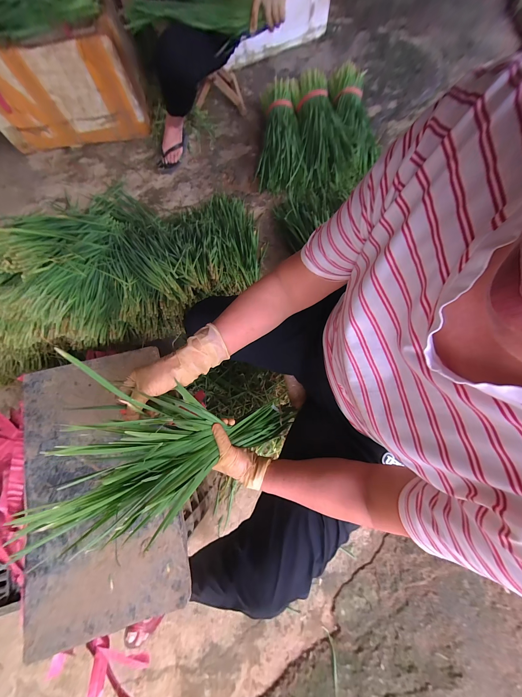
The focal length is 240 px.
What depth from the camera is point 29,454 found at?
43.9 cm

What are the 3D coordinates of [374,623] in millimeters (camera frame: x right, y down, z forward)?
(288, 696, 603)

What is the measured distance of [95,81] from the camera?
868mm

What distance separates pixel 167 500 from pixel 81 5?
4.871 ft

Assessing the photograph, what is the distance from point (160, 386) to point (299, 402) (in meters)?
0.315

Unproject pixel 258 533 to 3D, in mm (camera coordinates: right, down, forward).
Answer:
(-4, 325, 419)

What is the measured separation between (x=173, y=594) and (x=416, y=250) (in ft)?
1.921

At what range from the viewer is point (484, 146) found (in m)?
0.155

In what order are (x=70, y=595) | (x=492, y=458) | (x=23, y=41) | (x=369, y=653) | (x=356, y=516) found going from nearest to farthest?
(x=492, y=458), (x=356, y=516), (x=70, y=595), (x=369, y=653), (x=23, y=41)

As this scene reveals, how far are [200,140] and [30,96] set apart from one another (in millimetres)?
605

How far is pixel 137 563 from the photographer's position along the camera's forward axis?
15.88 inches

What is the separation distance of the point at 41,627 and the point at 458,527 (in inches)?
23.84

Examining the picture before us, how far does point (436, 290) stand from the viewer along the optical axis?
19.0 centimetres

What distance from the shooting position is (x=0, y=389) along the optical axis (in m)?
0.757

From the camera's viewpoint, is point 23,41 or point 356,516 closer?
point 356,516

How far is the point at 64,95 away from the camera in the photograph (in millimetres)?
881

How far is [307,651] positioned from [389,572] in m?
0.284

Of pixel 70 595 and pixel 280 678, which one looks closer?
pixel 70 595

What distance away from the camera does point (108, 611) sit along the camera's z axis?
38.1 centimetres

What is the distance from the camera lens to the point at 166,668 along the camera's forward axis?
605 millimetres

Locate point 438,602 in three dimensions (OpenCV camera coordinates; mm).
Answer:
(455, 649, 610)

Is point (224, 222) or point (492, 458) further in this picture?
point (224, 222)

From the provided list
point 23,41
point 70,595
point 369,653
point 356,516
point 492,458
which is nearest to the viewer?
point 492,458
